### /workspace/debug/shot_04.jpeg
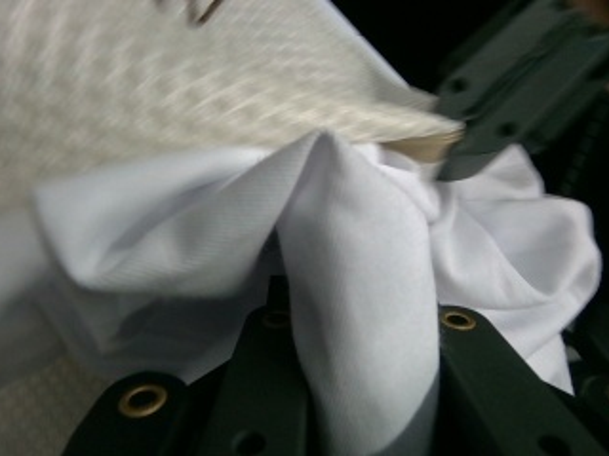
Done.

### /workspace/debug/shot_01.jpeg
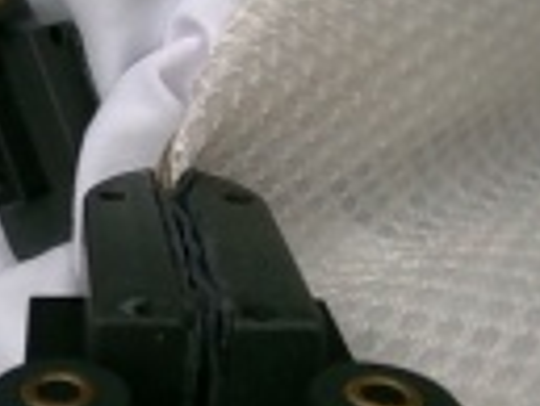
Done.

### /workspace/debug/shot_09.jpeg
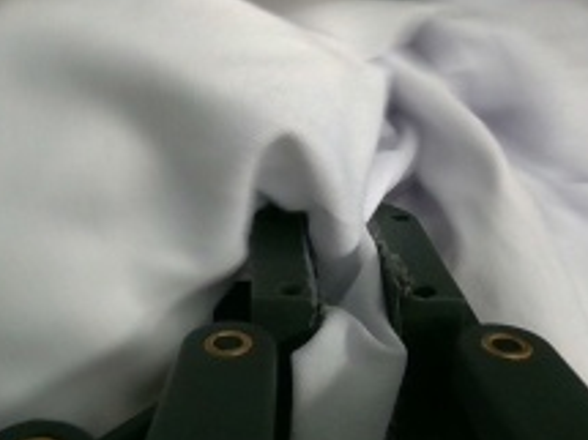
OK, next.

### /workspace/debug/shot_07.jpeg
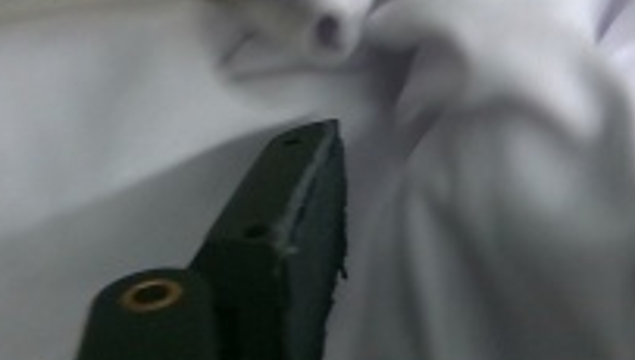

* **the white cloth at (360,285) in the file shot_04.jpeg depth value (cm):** 6
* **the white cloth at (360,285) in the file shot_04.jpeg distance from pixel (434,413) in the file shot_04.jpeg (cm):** 2
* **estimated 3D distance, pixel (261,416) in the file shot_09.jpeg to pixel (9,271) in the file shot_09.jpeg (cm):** 4
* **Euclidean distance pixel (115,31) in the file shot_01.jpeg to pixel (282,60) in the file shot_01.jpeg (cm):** 4
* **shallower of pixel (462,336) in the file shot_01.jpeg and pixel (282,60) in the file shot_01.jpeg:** pixel (282,60) in the file shot_01.jpeg
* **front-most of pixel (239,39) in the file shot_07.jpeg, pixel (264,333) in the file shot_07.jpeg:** pixel (264,333) in the file shot_07.jpeg
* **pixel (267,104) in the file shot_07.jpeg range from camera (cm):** 10
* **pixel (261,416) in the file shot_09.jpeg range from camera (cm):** 6
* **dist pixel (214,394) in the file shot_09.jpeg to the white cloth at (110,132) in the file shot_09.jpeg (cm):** 4
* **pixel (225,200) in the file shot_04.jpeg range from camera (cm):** 8
